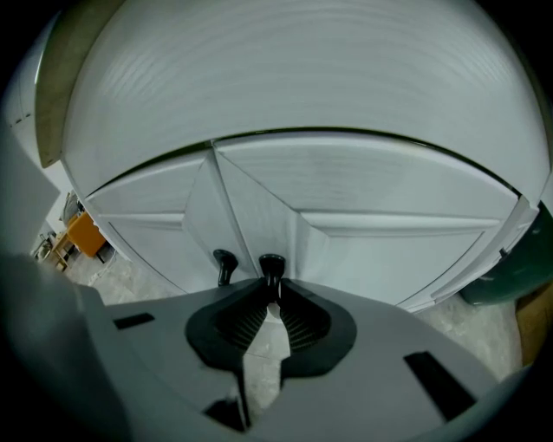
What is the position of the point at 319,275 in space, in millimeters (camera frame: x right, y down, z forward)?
(39, 50, 113)

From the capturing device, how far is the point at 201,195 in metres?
0.076

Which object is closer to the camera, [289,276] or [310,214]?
[310,214]

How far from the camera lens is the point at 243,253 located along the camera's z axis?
10.7 centimetres

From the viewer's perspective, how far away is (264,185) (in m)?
0.066

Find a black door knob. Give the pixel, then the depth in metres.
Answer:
(270, 265), 0.104 metres

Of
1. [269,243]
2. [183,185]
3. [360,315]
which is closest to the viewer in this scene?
[360,315]

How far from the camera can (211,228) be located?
0.314 ft

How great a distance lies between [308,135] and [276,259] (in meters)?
0.087

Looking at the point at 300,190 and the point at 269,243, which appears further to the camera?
the point at 269,243

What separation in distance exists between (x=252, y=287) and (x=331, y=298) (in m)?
0.055

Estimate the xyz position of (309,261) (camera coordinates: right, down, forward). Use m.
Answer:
(0.026, 0.033, 0.103)

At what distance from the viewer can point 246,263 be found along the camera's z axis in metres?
0.114

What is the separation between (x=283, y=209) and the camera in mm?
76

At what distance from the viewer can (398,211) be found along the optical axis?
0.062m

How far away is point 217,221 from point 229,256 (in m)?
0.037

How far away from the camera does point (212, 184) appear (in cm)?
7.0
